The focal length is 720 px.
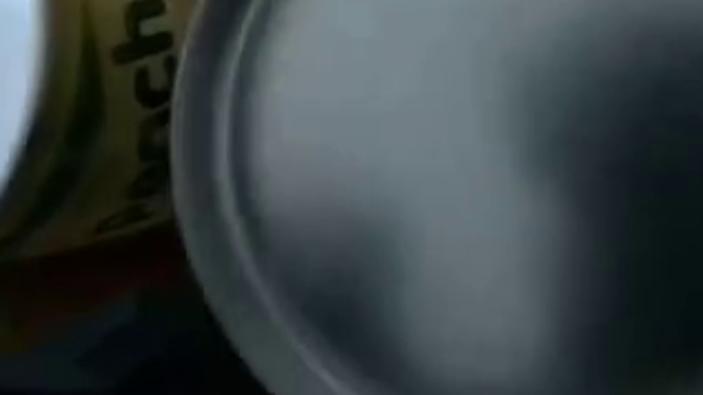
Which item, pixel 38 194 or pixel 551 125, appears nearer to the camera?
pixel 551 125

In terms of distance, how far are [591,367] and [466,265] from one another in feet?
0.048

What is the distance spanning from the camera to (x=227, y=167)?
0.237 feet

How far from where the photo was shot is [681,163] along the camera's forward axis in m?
0.062

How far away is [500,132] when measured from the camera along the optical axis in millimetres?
66

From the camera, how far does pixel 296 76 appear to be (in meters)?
0.071

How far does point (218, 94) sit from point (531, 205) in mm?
32

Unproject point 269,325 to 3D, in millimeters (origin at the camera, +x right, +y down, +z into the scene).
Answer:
(-7, 12, 71)

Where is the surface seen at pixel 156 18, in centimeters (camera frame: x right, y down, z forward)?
(-2.4, -2.3, 9.6)

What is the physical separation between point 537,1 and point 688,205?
0.024 meters

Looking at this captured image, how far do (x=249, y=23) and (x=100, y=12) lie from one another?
0.025 meters

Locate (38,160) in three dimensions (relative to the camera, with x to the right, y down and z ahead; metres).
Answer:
(-0.034, -0.004, 0.086)

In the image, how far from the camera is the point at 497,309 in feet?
0.218

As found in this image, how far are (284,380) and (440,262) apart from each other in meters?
0.018

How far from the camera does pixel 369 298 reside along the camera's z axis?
0.227 ft

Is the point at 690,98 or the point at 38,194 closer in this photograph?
the point at 690,98

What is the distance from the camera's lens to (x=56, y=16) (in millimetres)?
82

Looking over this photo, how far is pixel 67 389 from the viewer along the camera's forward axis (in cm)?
6.3

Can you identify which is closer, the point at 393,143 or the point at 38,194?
the point at 393,143

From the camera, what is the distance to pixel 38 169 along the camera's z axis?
87 millimetres
